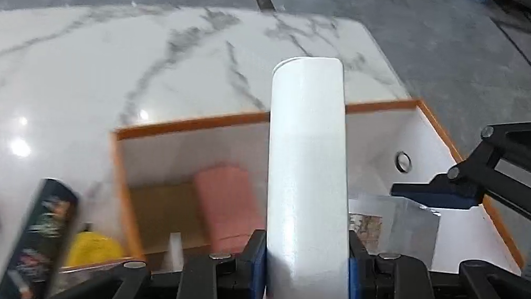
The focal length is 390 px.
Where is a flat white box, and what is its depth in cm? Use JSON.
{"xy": [306, 174], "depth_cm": 13.1}
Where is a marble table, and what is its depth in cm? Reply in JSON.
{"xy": [43, 69], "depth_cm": 38.1}
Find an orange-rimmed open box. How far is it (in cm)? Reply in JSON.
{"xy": [253, 117], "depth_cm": 29.9}
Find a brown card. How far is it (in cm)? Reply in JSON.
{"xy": [163, 210], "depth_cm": 29.3}
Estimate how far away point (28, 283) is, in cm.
22.5
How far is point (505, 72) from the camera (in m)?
1.815
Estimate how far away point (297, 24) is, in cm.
60.5
